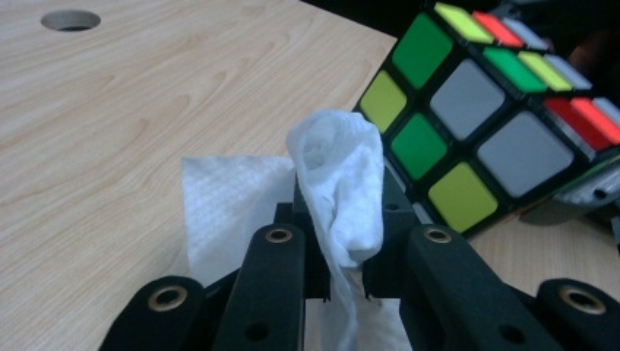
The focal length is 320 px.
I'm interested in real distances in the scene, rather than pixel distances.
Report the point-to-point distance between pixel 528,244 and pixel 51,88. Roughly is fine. around 37 cm
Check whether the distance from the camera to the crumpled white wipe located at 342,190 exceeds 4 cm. yes
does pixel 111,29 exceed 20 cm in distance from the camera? yes
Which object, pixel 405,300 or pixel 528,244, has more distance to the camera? pixel 528,244
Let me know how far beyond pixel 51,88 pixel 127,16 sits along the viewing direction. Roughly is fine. around 9 cm
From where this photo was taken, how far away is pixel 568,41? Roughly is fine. around 14 cm
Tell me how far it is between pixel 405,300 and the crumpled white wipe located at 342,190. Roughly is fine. around 3 cm
